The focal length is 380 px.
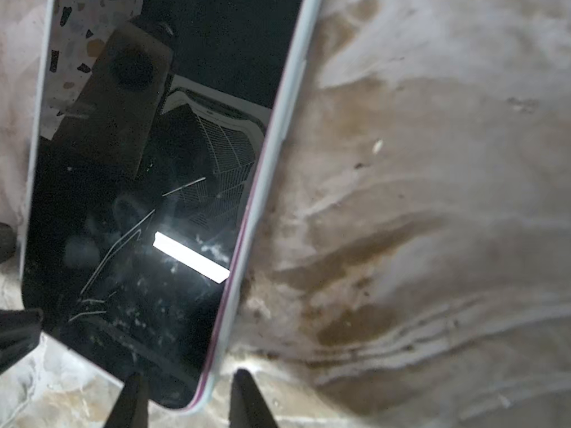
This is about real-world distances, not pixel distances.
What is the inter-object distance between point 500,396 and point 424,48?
77mm

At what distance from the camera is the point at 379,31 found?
0.092 metres

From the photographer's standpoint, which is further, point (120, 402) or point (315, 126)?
point (315, 126)

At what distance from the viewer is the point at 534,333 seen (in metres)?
0.102

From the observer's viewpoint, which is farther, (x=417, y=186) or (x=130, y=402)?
(x=417, y=186)

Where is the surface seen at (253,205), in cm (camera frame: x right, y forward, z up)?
(-0.9, 10.4, 0.2)

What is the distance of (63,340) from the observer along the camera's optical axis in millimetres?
127

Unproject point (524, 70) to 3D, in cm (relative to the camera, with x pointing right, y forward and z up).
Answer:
(4.7, 9.0, 2.8)

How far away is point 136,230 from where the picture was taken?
0.112 meters

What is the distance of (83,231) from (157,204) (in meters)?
0.030

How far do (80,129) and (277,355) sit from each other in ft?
0.287

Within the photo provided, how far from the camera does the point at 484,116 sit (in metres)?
0.093

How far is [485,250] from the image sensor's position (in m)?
0.100

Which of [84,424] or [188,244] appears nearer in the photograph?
[188,244]

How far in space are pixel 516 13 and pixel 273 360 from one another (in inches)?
3.83

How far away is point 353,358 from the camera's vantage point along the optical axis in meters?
0.112

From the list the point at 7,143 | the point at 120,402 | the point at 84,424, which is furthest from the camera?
the point at 84,424

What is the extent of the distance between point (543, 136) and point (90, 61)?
11.3 cm

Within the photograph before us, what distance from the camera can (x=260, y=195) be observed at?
0.104 meters

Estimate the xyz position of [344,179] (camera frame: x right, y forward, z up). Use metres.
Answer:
(0.014, 0.101, 0.008)

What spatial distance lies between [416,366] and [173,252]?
6.8 cm

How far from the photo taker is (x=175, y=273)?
0.113m

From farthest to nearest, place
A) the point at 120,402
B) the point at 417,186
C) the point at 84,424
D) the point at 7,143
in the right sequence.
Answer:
the point at 84,424 > the point at 7,143 > the point at 417,186 > the point at 120,402
